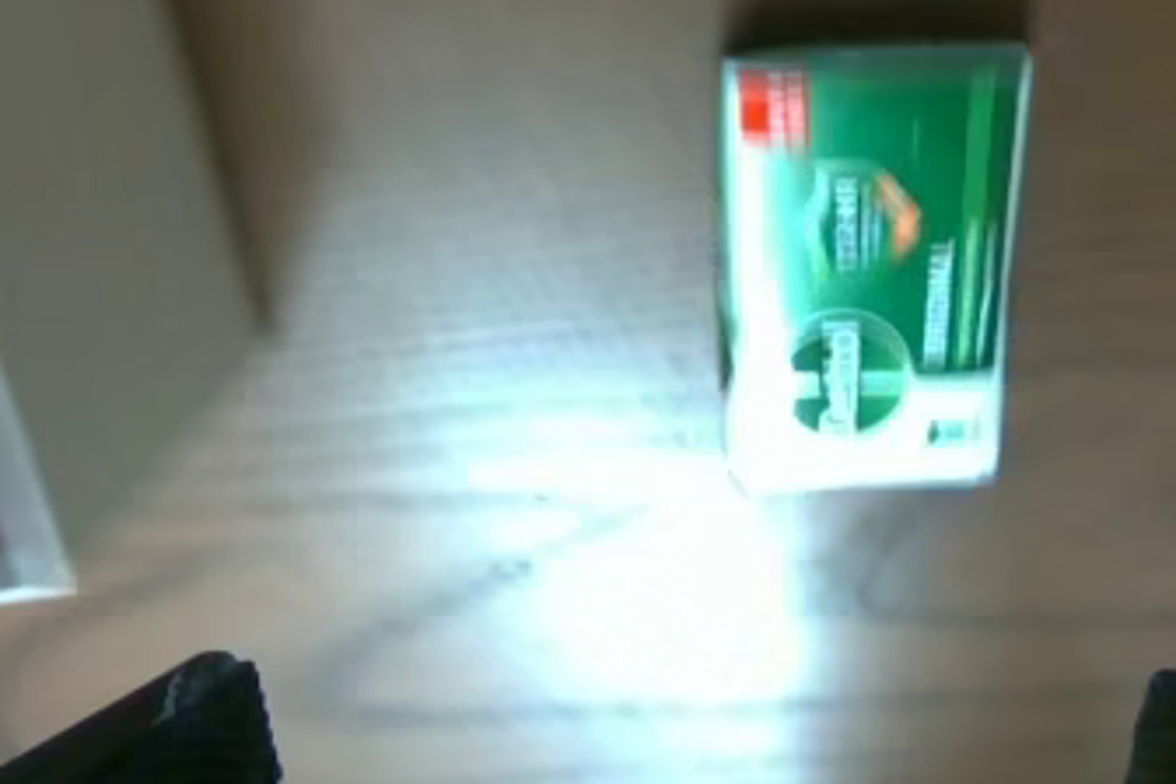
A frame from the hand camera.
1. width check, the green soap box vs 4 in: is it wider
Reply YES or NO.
NO
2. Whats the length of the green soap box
It's about 3.4 in long.
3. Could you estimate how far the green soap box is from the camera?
Approximately 8.0 in.
